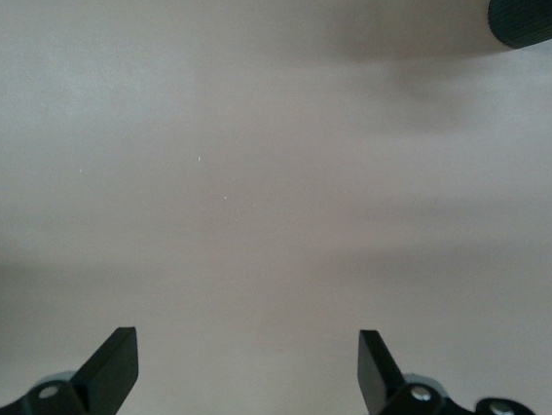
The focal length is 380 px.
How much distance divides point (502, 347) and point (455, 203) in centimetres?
26.3

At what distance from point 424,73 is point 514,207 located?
0.246 metres

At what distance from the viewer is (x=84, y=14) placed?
0.496m

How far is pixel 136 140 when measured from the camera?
0.532 m

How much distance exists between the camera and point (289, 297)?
58.8 centimetres

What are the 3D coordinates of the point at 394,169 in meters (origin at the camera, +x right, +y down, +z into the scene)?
(0.173, -0.056, 0.547)

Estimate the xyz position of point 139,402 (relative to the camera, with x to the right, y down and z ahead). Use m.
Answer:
(-0.226, 0.324, 0.625)

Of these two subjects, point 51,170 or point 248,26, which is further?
point 51,170

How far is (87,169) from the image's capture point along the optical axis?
54.0 cm

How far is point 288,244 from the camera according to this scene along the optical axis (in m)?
0.569

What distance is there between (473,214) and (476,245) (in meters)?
0.050

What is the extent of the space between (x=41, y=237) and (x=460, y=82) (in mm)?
649

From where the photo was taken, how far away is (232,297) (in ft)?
1.924

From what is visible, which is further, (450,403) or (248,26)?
(248,26)

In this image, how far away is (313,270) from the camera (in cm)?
57.9

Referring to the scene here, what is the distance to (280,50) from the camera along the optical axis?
51.0cm

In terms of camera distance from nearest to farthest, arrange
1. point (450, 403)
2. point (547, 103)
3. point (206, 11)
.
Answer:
point (450, 403) < point (206, 11) < point (547, 103)

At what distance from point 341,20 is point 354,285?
384 millimetres

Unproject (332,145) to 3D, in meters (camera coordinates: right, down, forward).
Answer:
(0.081, -0.089, 0.539)

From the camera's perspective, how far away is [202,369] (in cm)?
61.3

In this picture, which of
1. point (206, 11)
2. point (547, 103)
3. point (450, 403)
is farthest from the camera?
point (547, 103)

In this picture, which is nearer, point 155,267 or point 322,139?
point 322,139

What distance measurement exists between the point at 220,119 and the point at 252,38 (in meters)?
0.117
